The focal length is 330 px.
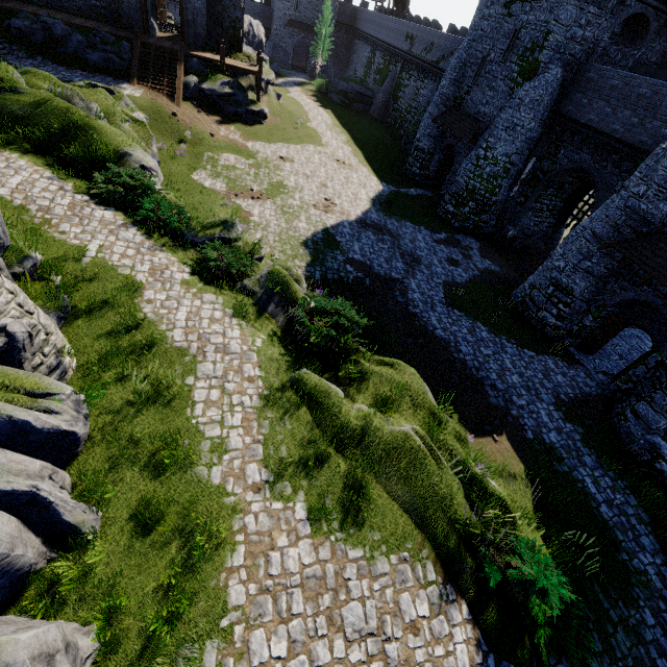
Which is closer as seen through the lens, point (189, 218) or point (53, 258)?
point (53, 258)

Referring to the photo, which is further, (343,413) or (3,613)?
(343,413)

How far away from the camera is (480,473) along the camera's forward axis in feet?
27.5

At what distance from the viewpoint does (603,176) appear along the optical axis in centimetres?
1942

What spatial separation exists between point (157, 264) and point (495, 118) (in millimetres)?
24382

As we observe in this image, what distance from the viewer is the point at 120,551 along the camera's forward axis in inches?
225

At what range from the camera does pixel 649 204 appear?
14.2 m

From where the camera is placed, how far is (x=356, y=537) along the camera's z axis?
6832 mm

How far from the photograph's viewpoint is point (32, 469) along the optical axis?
513cm

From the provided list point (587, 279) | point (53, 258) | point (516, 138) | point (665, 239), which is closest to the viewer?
point (53, 258)

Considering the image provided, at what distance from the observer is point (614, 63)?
21844mm

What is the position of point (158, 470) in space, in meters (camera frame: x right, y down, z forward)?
(-3.53, 2.77, 6.75)

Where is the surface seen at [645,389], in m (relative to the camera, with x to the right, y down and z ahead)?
(13.41, 2.40, 14.33)

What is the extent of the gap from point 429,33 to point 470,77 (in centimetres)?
1574

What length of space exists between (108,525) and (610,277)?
68.5ft

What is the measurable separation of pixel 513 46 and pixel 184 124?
22782 millimetres

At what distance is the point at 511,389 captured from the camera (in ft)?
47.4

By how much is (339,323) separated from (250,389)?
3.52 m

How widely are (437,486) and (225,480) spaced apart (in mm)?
4683

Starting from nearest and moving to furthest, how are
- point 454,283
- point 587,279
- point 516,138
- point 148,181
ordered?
point 148,181 → point 587,279 → point 454,283 → point 516,138

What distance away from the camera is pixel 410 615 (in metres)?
6.29

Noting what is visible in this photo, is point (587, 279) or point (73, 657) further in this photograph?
point (587, 279)

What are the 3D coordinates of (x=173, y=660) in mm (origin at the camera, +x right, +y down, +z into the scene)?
(-2402, 4906, 5008)
